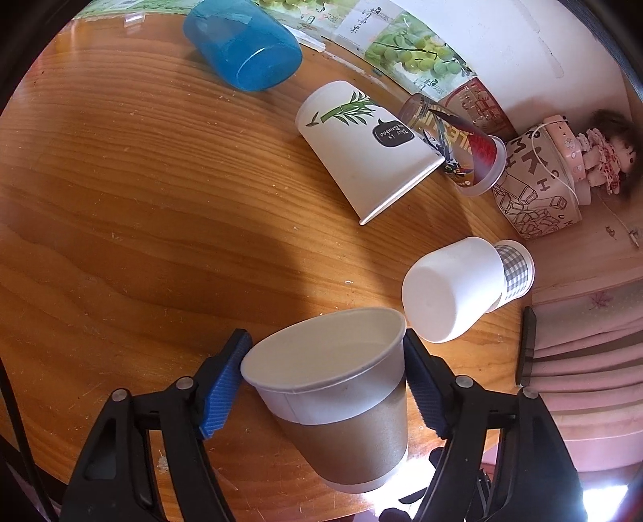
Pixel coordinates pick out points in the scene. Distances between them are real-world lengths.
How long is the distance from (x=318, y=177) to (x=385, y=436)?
159 mm

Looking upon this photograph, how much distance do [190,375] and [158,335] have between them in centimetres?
2.5

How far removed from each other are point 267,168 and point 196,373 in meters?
0.125

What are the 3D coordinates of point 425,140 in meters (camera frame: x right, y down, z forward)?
(0.102, -0.126, 0.205)

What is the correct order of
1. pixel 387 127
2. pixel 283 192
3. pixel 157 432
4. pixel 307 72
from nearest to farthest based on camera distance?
pixel 157 432, pixel 387 127, pixel 283 192, pixel 307 72

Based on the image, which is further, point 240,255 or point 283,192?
point 283,192

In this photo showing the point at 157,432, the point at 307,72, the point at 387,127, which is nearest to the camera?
the point at 157,432

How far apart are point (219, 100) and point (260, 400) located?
19.9 cm

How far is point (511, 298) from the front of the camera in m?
0.195

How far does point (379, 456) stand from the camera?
83mm

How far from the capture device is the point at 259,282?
0.130 m

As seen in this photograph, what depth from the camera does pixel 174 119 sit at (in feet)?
0.393

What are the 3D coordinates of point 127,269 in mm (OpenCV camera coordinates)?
(-98, 0, 96)

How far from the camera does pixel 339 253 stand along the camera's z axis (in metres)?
0.160

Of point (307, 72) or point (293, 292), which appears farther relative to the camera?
point (307, 72)

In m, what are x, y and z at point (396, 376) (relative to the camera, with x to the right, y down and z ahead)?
(0.028, 0.041, 0.084)

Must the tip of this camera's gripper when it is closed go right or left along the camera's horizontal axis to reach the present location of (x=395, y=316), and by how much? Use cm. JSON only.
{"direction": "right", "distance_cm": 3.2}

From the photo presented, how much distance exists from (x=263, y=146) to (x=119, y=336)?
0.144m

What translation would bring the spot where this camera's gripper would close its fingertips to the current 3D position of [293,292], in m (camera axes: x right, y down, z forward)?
(-0.016, -0.021, 0.009)

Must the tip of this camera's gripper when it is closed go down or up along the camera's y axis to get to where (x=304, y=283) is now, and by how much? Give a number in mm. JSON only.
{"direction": "up", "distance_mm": 26}

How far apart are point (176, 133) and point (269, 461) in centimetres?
20.7

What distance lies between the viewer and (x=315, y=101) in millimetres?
128

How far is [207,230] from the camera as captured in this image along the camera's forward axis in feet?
0.400

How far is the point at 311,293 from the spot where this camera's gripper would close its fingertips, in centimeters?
2.5

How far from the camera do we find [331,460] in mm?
82

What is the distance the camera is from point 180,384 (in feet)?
0.230

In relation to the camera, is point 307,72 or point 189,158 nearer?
point 189,158
